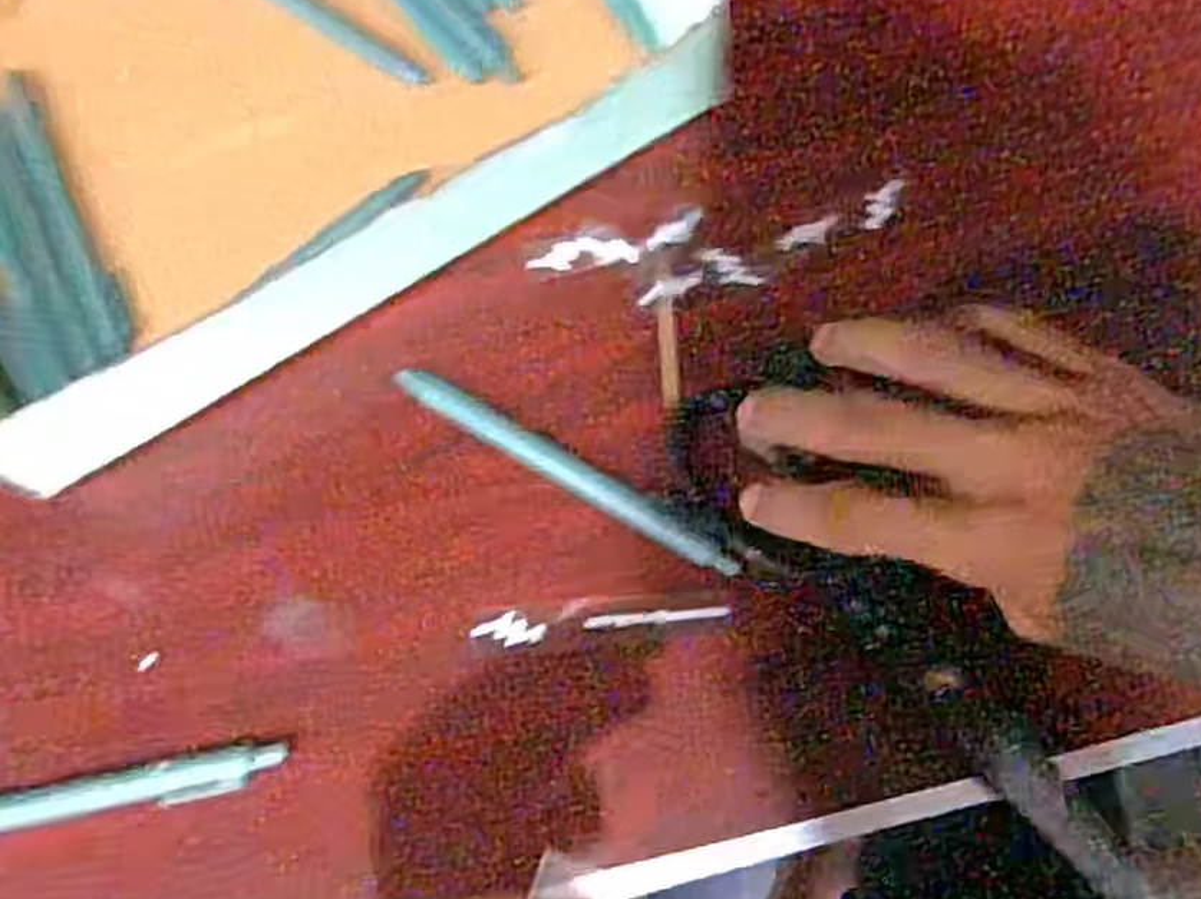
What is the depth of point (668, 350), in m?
0.399
